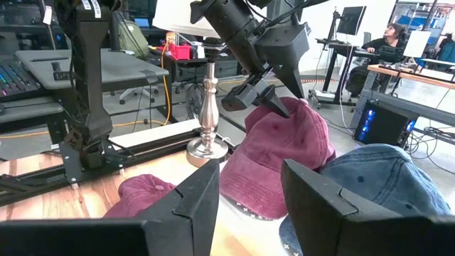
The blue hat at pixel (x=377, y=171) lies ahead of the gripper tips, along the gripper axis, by 19.9cm.
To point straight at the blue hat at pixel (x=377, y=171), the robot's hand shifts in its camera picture down.
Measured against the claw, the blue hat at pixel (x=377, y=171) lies right.
